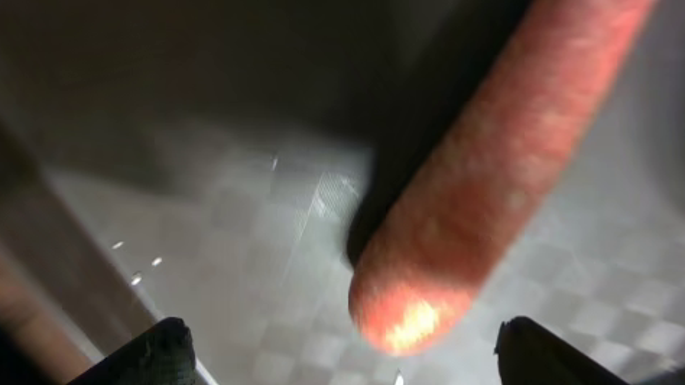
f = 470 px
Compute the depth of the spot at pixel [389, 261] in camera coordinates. Roughly 0.11 meters from the viewpoint.
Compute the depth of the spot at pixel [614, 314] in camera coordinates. Roughly 0.14 meters from the viewpoint.
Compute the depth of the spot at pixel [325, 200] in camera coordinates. Roughly 0.12 meters from the viewpoint.
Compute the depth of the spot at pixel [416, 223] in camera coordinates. Roughly 0.10 meters from the viewpoint.
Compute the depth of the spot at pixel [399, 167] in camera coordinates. Roughly 0.12 meters from the viewpoint.
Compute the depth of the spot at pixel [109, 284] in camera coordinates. Roughly 0.13 meters from the viewpoint.
